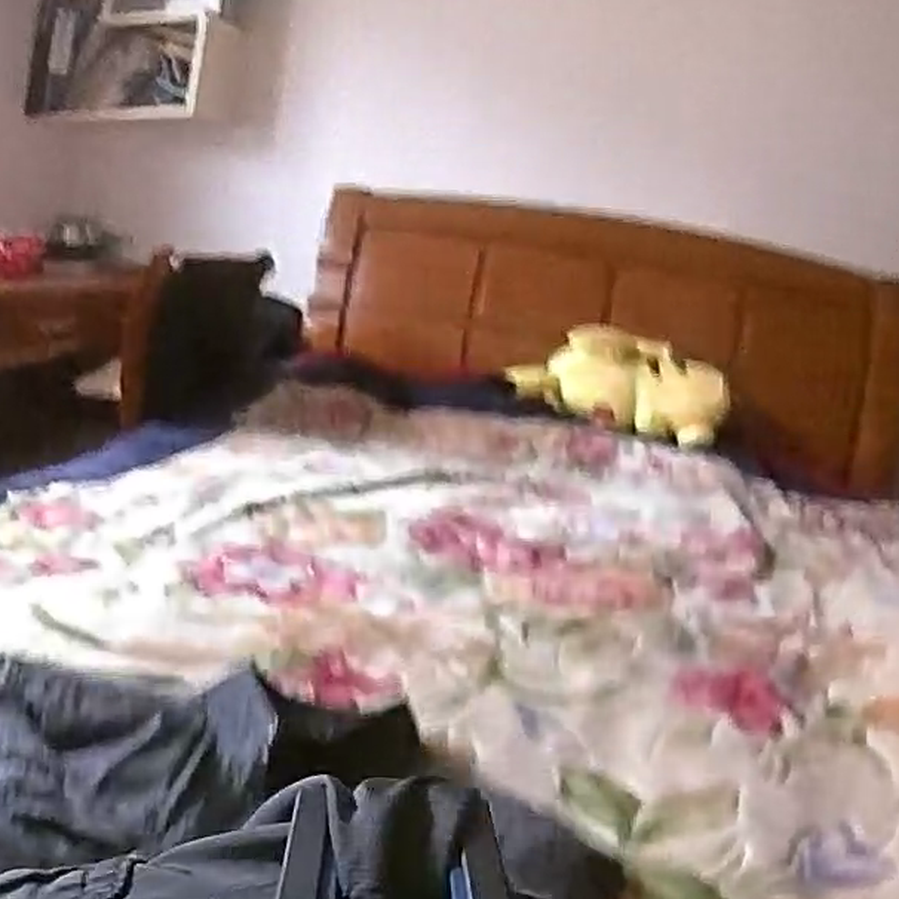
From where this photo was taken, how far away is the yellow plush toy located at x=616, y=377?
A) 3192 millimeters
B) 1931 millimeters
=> B
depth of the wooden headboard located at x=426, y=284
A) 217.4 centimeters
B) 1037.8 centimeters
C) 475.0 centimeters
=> A
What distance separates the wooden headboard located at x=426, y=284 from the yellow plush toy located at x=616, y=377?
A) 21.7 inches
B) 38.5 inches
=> A
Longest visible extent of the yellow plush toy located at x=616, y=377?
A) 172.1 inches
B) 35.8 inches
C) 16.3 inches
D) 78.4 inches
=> C
